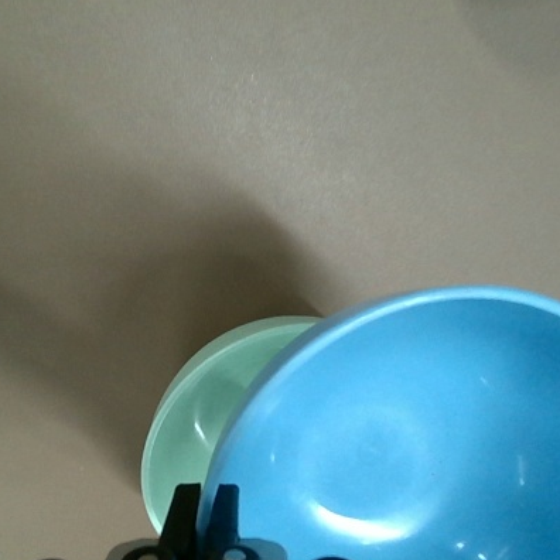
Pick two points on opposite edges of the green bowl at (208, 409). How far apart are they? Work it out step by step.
Physical span ≈ 9.8 cm
Opposite edges: (143, 494), (268, 318)
Apparent span = √((268 − 143)² + (494 − 318)²) = 216 px
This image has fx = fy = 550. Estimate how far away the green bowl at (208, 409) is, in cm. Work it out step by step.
Distance = focal length × physical span / apparent span = 550 × 9.8 / 216 = 25.0 cm
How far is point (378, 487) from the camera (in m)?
0.20
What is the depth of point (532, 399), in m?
0.17
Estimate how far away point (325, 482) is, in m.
0.19
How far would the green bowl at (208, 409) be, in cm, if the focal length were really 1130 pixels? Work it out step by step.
Distance = focal length × physical span / apparent span = 1130 × 9.8 / 216 = 51.3 cm
